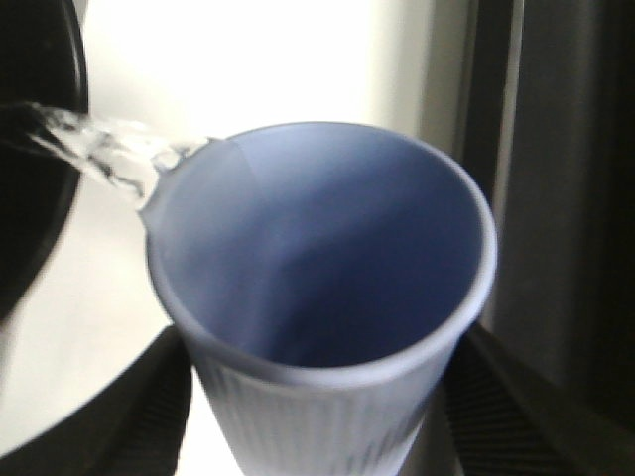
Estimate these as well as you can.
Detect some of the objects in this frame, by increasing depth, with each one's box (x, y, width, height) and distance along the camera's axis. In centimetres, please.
1. clear plastic piece: [29, 103, 181, 107]; 15.4 cm
2. black round object: [0, 0, 88, 320]; 19.1 cm

